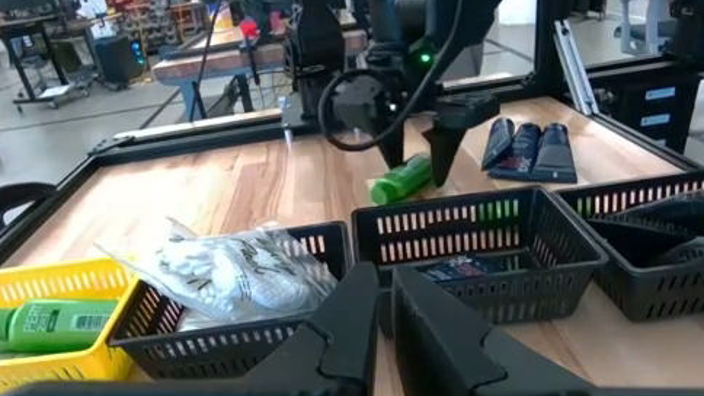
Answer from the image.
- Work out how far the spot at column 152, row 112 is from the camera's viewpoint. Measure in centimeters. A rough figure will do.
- 382 cm
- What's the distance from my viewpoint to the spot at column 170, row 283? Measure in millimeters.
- 293 mm
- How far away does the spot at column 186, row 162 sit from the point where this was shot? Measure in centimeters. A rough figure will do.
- 73 cm
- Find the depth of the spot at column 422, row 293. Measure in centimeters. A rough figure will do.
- 9 cm
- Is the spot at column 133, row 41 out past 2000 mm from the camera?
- yes
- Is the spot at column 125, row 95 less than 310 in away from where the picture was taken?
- yes
